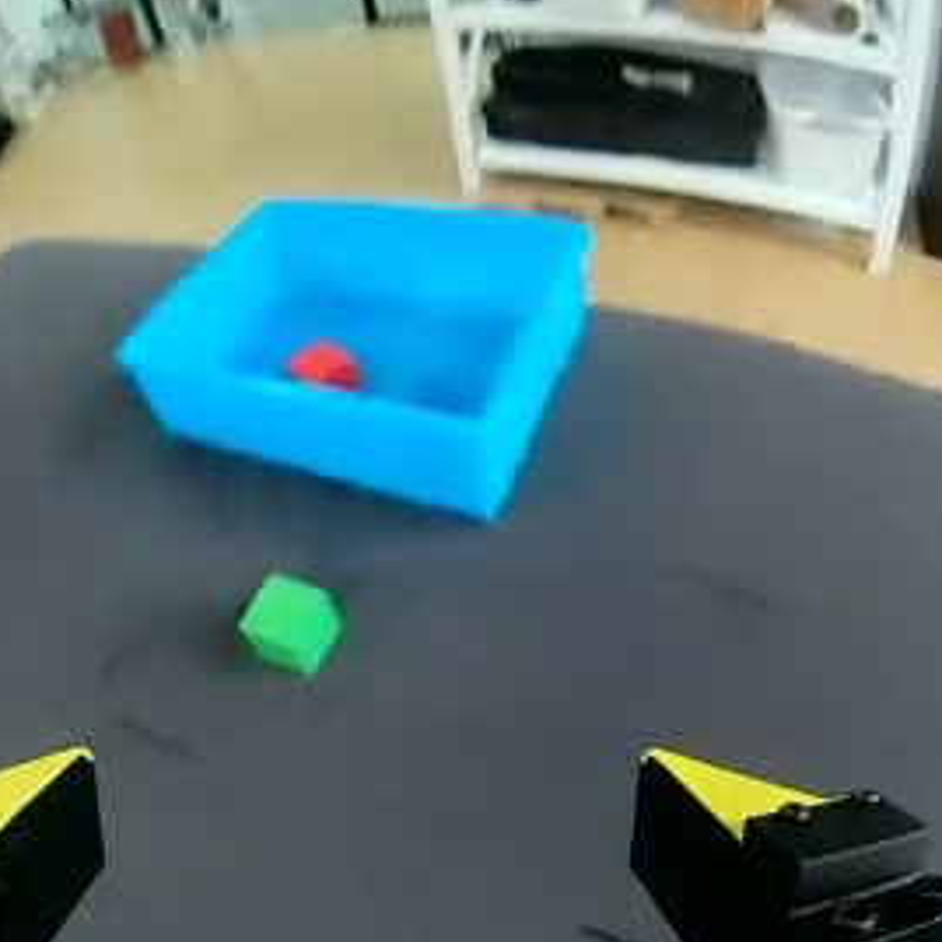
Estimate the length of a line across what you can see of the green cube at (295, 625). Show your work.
Real size ≈ 4.4 cm
Edge pixels: (246, 601), (334, 645)
Size in pixels = √((334 - 246)² + (645 - 601)²) = 98 px
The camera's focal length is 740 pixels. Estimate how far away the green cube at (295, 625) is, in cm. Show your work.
Distance = focal length · real size / size in pixels = 740 · 4.4 / 98 = 33.2 cm
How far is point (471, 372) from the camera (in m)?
0.429
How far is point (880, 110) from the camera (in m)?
1.250
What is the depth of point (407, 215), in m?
0.429
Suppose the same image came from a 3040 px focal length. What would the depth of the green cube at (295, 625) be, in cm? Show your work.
Distance = focal length · real size / size in pixels = 3040 · 4.4 / 98 = 136.5 cm
